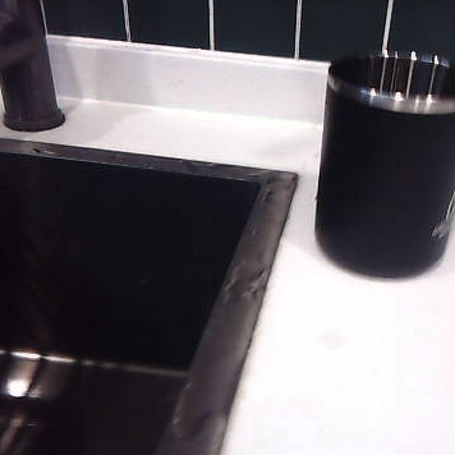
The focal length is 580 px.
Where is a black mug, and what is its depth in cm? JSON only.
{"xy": [400, 114], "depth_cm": 28.4}
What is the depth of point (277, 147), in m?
0.498
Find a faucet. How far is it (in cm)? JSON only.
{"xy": [3, 45], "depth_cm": 43.1}
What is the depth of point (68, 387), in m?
0.520
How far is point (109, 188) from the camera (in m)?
0.447
